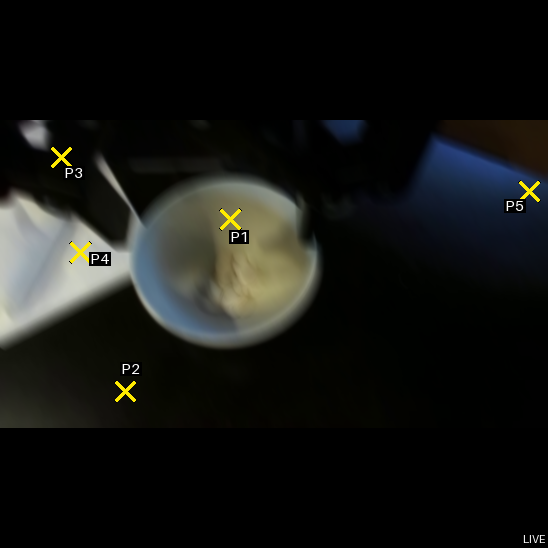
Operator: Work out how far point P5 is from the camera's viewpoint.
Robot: It's roughly 32.9 centimeters from the lens.
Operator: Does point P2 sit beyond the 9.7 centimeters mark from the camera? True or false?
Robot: true
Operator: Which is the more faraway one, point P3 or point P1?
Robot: Probably point P1.
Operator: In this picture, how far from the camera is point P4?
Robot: Estimated at 24.8 centimeters.
